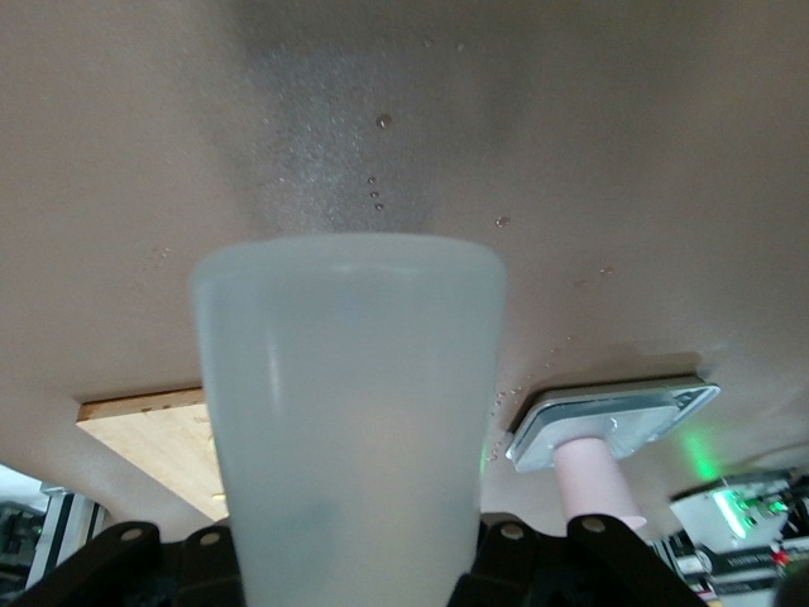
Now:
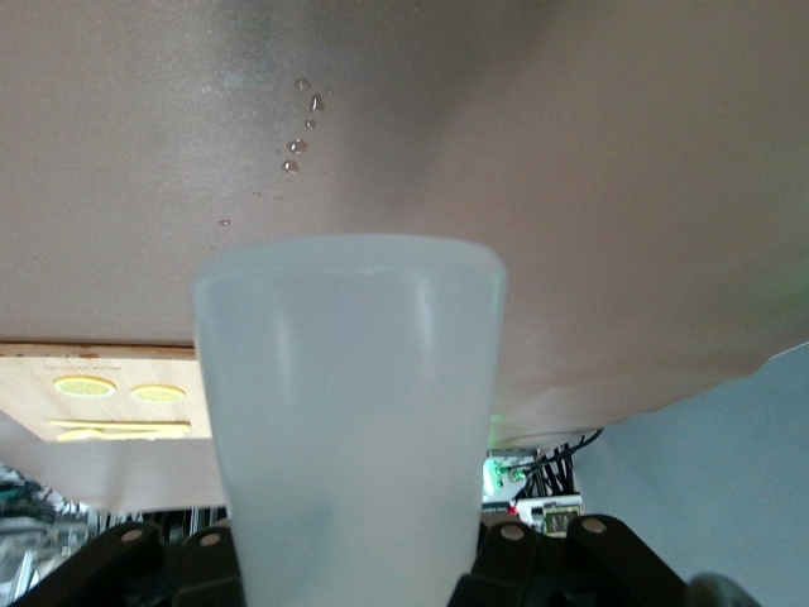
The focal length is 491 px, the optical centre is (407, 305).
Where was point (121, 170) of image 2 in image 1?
[228, 42]
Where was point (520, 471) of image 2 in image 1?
[775, 501]
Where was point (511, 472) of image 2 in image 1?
[763, 504]
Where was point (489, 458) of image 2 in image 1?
[725, 488]
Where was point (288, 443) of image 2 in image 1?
moved
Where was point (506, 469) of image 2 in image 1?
[754, 501]
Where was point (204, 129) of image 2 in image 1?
out of view
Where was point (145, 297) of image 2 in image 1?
hidden
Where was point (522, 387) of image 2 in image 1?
[789, 367]
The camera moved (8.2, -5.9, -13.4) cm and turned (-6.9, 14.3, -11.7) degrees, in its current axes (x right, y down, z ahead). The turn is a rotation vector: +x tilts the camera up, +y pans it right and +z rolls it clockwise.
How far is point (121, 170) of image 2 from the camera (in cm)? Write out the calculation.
Same point in image 1: (228, 42)
Lens distortion: small
With the camera's turn undone = (228, 42) rotated by (6.9, -14.3, 11.7) degrees = (129, -134)
Shift in y = -134 − 170 = -304 px
Pixels from centre = -134 − 305 = -439 px
Depth = (focal length × move down − pixels from centre × move ahead) ÷ shift = (491 × (-5.9) − (-439) × (-13.4)) ÷ (-304) = (-2896.9 − 5882.6) ÷ (-304) = -8779.5 ÷ (-304) = 28.9 cm
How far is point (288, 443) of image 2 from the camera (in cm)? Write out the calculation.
Same point in image 1: it moved, so can't triangulate
Depth ≈ 11.2 cm
